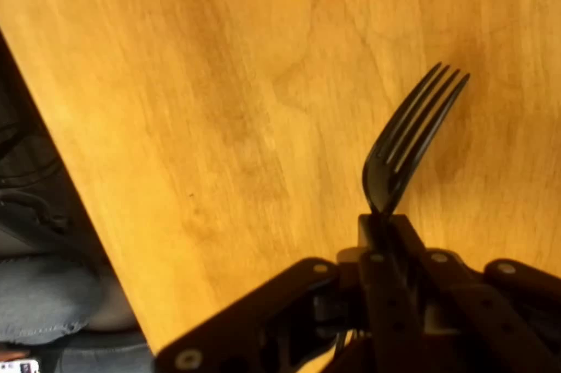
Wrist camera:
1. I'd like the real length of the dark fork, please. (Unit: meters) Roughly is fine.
Roughly 0.07 meters.
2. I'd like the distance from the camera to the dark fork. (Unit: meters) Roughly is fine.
Roughly 0.16 meters.
